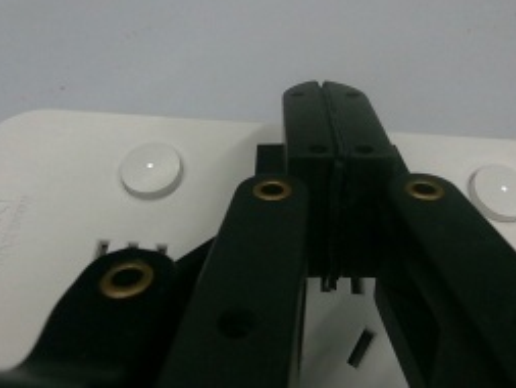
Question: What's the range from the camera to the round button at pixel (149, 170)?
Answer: 10.6 cm

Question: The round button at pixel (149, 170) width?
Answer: 1.5 cm

